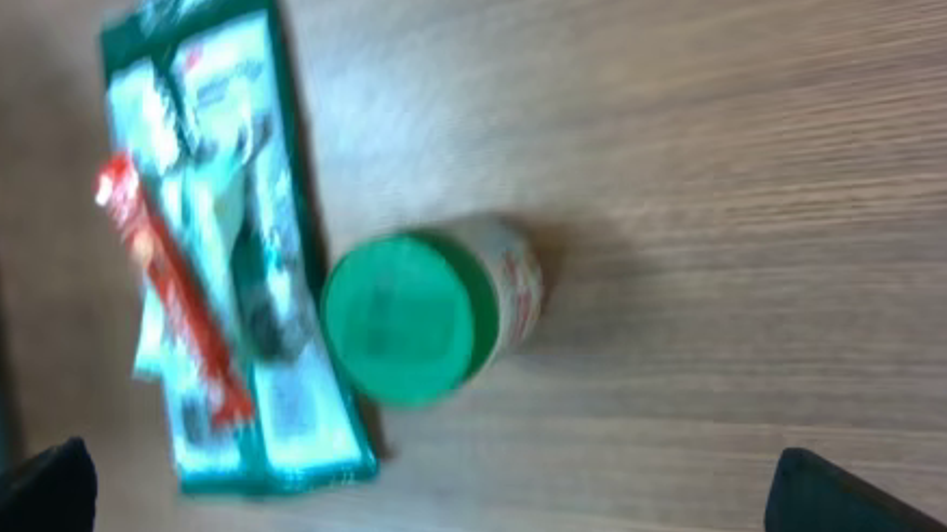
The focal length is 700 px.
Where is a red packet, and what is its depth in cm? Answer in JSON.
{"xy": [122, 195], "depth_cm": 36.2}
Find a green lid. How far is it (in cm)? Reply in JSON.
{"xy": [409, 310], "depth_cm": 25.9}
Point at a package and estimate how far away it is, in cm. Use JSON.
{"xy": [199, 65], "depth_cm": 37.9}
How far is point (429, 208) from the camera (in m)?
0.34
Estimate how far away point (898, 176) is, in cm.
25.6
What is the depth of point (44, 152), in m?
0.47
